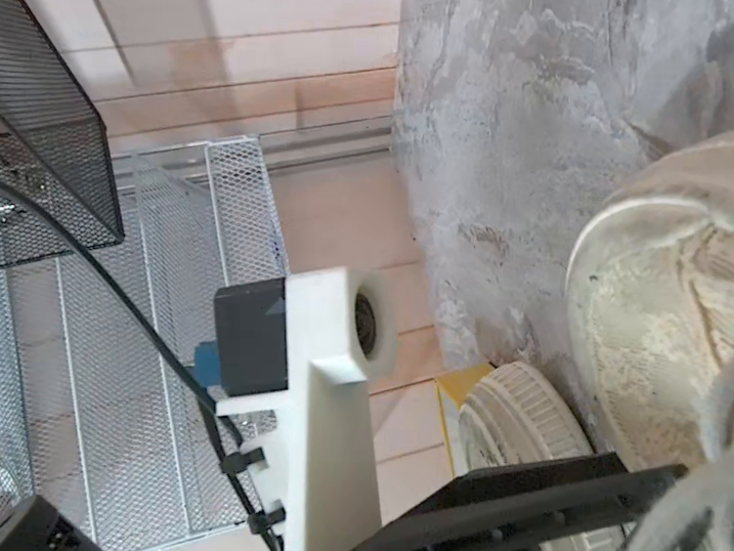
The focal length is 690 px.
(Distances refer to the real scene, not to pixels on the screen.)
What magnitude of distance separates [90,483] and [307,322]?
53.3 centimetres

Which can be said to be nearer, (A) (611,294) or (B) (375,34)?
(A) (611,294)

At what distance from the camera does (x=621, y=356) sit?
17.9 centimetres

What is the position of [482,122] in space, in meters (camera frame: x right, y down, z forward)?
(0.071, -0.084, 0.405)

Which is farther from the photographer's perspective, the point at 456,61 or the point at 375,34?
the point at 375,34

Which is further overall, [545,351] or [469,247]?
[469,247]

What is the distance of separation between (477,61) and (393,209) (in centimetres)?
37.6

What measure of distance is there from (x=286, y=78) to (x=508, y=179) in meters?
0.38

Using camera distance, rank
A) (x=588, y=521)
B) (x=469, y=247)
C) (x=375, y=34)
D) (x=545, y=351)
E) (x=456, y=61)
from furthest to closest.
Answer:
(x=375, y=34) → (x=469, y=247) → (x=456, y=61) → (x=545, y=351) → (x=588, y=521)

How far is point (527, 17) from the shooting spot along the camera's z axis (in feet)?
1.00

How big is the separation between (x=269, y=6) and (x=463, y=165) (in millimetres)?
243

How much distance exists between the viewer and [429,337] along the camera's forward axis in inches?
28.86

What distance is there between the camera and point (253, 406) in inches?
8.16

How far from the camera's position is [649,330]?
0.16 m

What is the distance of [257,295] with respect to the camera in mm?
205

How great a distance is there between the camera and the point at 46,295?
27.92 inches

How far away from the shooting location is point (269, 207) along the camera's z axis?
27.52 inches

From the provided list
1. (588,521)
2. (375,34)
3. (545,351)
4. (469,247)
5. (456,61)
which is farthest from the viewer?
(375,34)

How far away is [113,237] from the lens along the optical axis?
24.78 inches

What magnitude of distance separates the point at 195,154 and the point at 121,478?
283 mm

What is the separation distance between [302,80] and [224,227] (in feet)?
0.51

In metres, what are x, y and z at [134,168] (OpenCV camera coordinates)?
(-0.207, -0.092, 0.715)

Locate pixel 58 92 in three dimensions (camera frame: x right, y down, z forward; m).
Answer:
(-0.219, -0.125, 0.582)
